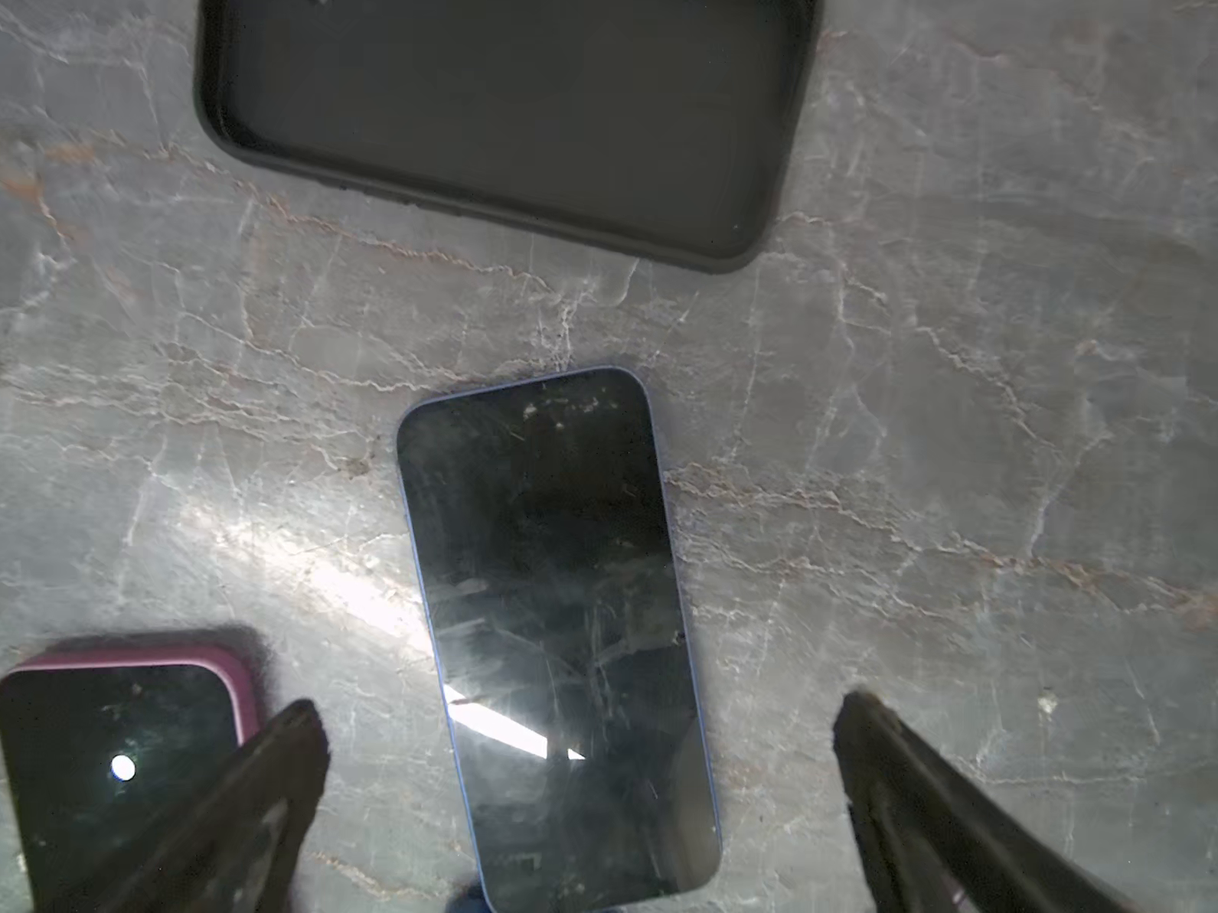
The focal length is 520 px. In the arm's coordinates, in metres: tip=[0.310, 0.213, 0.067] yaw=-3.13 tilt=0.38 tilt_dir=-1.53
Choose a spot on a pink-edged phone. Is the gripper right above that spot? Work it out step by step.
Pink-edged phone: pixel (118, 751)
Where the gripper would land: (575, 609)
Error right in the image ≈ -0.130 m
Error up in the image ≈ -0.037 m
Image right, in the arm's axes = (cos(yaw), sin(yaw)) = (cos(-3.13), sin(-3.13)) = (-1.000, -0.012)
Image up, in the arm's axes = (-sin(yaw), cos(yaw)) = (0.012, -1.000)
Move = error right · image right + error up · image up = -0.130 · (-1.000, -0.012) + (-0.037) · (0.012, -1.000) = (0.130, 0.039) m
Goal = tip + move = (0.310, 0.213) + (0.130, 0.039) = (0.440, 0.252) m
Length of the move = √(0.130² + 0.039²) = 0.136 m
Lined up (within 0.02 m)? 0.136 ≥ 0.02, so no
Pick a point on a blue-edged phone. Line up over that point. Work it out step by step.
Blue-edged phone: pixel (541, 552)
Where the gripper would land: (575, 609)
Error right in the image ≈ -0.009 m
Error up in the image ≈ 0.016 m
Image right, in the arm's axes = (cos(yaw), sin(yaw)) = (cos(-3.13), sin(-3.13)) = (-1.000, -0.012)
Image up, in the arm's axes = (-sin(yaw), cos(yaw)) = (0.012, -1.000)
Move = error right · image right + error up · image up = -0.009 · (-1.000, -0.012) + 0.016 · (0.012, -1.000) = (0.009, -0.016) m
Goal = tip + move = (0.310, 0.213) + (0.009, -0.016) = (0.319, 0.197) m
Length of the move = √(0.009² + (-0.016)²) = 0.018 m
Lined up before moving (within 0.02 m)? 0.018 < 0.02, so yes
